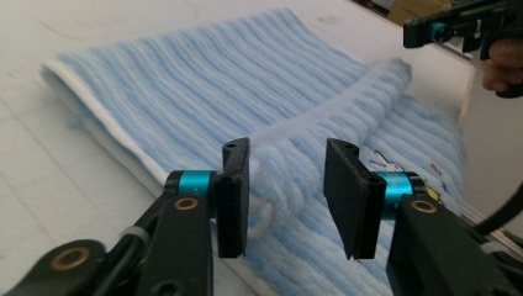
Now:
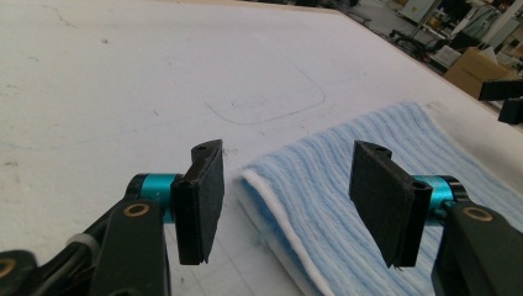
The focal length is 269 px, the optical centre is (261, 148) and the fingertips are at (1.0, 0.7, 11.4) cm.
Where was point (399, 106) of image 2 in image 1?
[269, 13]
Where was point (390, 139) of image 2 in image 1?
[253, 39]
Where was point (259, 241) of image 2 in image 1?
[76, 124]
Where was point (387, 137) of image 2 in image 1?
[250, 37]
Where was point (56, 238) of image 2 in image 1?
out of view
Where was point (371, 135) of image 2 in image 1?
[229, 36]
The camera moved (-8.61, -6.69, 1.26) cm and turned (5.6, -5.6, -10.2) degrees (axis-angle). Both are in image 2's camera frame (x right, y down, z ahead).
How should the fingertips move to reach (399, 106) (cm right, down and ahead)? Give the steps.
Same point in image 1: (269, 13)
Lens distortion: small
Corrected for the turn = (269, 13) rotated by (-5.6, 5.6, 10.2) degrees = (315, 49)
Parallax in x = 315 - 399 = -84 px
Pixels from centre = 315 - 261 = 54 px
Depth = (focal length · move right - pixels from centre · move ahead) / parallax = (269 · (-8.61) - 54 · 1.26) / (-84) = (-2316.09 - 68.04) / (-84) = -2384.13 / (-84) = 28.4 cm
Right of the camera = (x - centre x) · depth / focal length = (399 - 261) · 28.4 / 269 = 14.6 cm
Down from the camera = (y - centre y) · depth / focal length = (106 - 148) · 28.4 / 269 = -4.4 cm
Offset = (right, down, depth) - fingertips = (14.6, -4.4, 28.4) - (1.0, 0.7, 11.4) = (13.6, -5.1, 17.0) cm
Is that point where the fingertips would close? no
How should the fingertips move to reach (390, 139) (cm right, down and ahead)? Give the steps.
Same point in image 1: (253, 39)
Lens distortion: small
Corrected for the turn = (253, 39) rotated by (-5.6, 5.6, 10.2) degrees = (296, 71)
Parallax in x = 296 - 390 = -94 px
Pixels from centre = 296 - 261 = 35 px
Depth = (focal length · move right - pixels from centre · move ahead) / parallax = (269 · (-8.61) - 35 · 1.26) / (-94) = (-2316.09 - 44.1) / (-94) = -2360.19 / (-94) = 25.1 cm
Right of the camera = (x - centre x) · depth / focal length = (390 - 261) · 25.1 / 269 = 12.0 cm
Down from the camera = (y - centre y) · depth / focal length = (139 - 148) · 25.1 / 269 = -0.8 cm
Offset = (right, down, depth) - fingertips = (12.0, -0.8, 25.1) - (1.0, 0.7, 11.4) = (11.0, -1.5, 13.7) cm
Is that point where the fingertips would close? no
